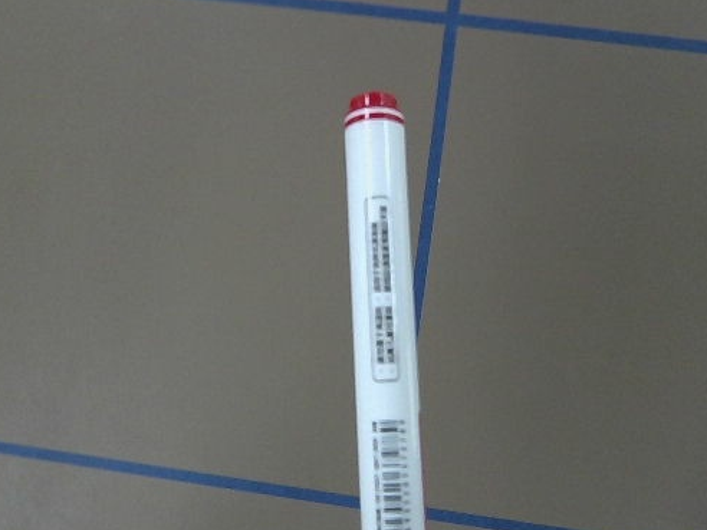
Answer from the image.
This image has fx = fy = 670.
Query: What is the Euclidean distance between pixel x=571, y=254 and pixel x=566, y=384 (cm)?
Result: 10.5
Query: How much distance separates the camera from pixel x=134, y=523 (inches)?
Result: 22.6
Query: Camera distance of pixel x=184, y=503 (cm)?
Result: 57.1
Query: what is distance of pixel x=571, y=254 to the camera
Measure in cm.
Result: 53.4
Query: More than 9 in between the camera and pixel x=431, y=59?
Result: Yep.
